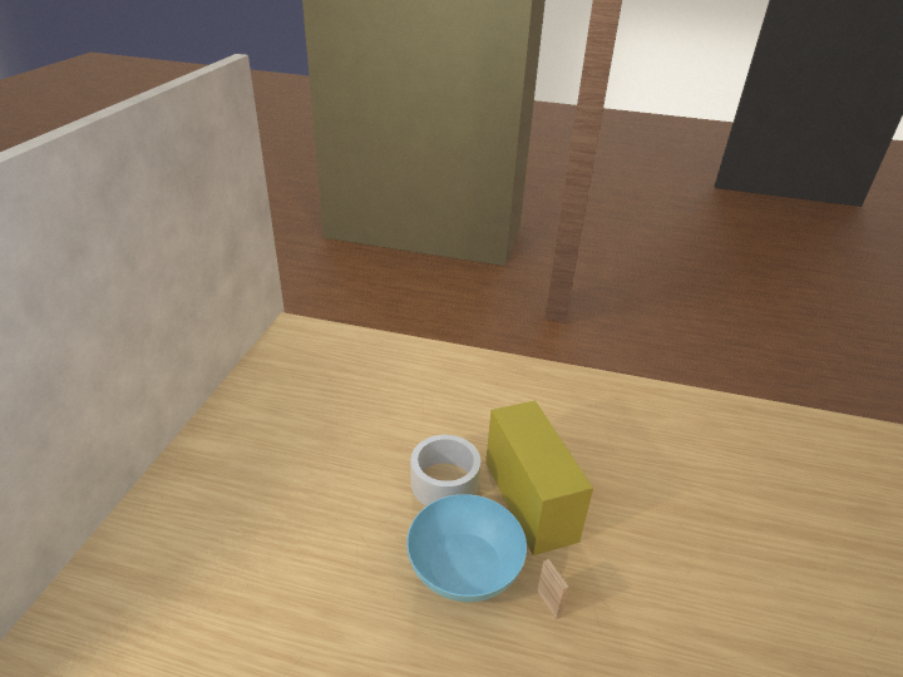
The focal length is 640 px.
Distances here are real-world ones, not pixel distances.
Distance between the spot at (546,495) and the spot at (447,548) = 15 cm
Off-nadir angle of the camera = 54°
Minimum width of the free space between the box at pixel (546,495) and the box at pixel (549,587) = 5 cm
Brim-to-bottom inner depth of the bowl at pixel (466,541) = 4 cm
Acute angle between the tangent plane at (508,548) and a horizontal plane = 46°
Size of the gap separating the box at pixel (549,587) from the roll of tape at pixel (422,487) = 15 cm
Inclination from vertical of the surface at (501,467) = 0°
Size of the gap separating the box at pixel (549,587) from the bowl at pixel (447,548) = 2 cm
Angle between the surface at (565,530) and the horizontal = 90°
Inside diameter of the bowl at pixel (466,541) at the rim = 14 cm
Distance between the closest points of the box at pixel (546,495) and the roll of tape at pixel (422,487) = 2 cm
